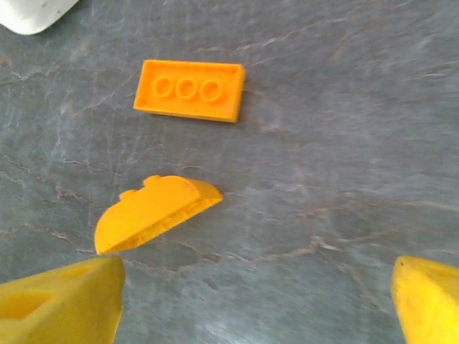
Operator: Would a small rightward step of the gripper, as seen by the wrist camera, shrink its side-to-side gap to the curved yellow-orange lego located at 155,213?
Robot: No
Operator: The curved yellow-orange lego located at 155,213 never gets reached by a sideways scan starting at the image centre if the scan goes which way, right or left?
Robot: Right
